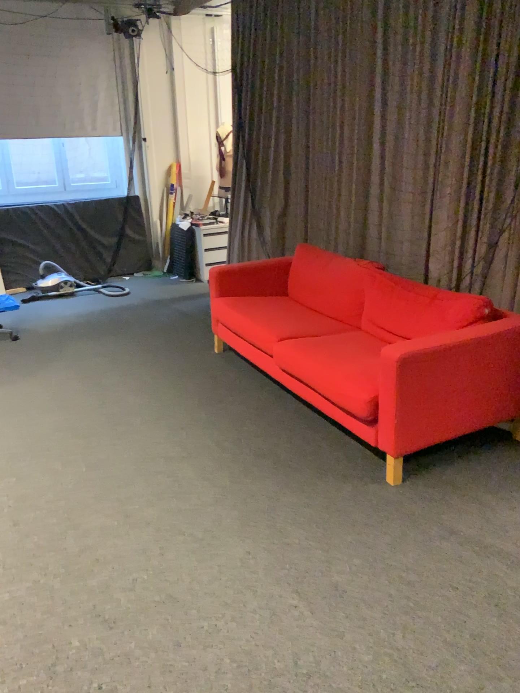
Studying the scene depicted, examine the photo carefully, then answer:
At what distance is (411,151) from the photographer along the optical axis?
3582 millimetres

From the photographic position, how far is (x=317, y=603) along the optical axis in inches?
76.3

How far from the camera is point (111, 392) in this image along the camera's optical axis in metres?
3.62

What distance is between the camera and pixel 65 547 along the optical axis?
2.24 m

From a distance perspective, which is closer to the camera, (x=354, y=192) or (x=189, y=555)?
(x=189, y=555)

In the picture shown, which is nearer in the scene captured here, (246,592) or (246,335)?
(246,592)

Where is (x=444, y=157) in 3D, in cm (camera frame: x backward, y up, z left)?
(-330, 104, -106)

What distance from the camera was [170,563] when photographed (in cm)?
215

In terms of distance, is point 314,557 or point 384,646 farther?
point 314,557

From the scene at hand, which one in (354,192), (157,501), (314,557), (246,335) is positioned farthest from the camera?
(354,192)

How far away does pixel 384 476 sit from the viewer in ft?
8.40

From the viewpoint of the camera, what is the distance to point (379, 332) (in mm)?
3225

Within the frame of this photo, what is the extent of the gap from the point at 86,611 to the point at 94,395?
1.80 meters

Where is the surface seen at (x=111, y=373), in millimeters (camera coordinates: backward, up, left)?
(-3912, -235, 1003)

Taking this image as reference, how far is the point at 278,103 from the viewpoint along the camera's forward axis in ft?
15.6

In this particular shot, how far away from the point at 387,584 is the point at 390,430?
673 millimetres

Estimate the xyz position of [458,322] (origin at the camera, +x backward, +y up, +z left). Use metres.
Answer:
(-2.77, 0.08, -0.96)

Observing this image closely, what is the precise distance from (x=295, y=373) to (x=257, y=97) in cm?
291

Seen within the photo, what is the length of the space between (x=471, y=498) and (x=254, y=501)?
3.03 ft

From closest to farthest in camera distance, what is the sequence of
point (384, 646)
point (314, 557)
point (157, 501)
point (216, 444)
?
point (384, 646) < point (314, 557) < point (157, 501) < point (216, 444)

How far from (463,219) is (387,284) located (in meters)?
0.54

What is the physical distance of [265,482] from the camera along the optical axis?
8.66 feet

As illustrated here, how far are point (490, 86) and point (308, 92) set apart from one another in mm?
1784
